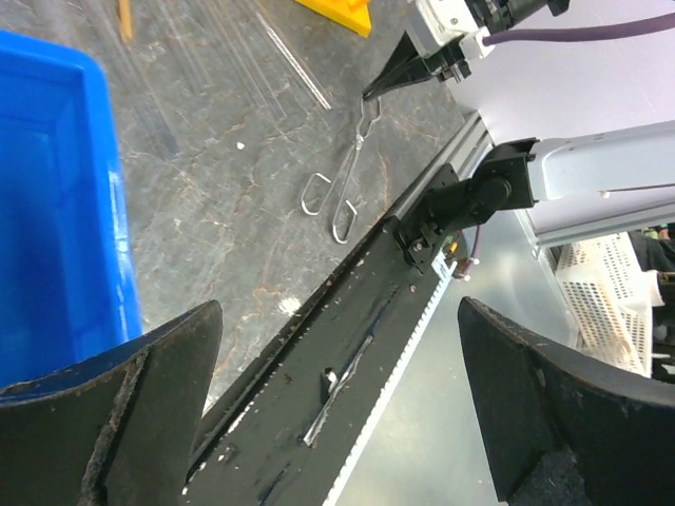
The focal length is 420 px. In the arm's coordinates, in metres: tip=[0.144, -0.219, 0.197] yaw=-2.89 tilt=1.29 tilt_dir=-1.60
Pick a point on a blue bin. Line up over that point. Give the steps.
Blue bin: at (69, 300)
Going straight down, the gripper lands at: (147, 343)
Gap right in the picture: about -0.053 m
Gap up in the picture: about 0.021 m
Picture right, in the arm's axes = (cos(yaw), sin(yaw)) = (cos(-2.89), sin(-2.89)) = (-0.969, -0.249)
Picture up, in the arm's axes = (-sin(yaw), cos(yaw)) = (0.249, -0.969)
Move = gap right * picture right + gap up * picture up = -0.053 * (-0.969, -0.249) + 0.021 * (0.249, -0.969) = (0.057, -0.007) m
Goal = tip + move = (0.144, -0.219) + (0.057, -0.007) = (0.201, -0.226) m
Distance to move = sqrt(0.057^2 + (-0.007)^2) = 0.057 m
Lined up already (within 0.02 m)? 0.057 >= 0.02, so no
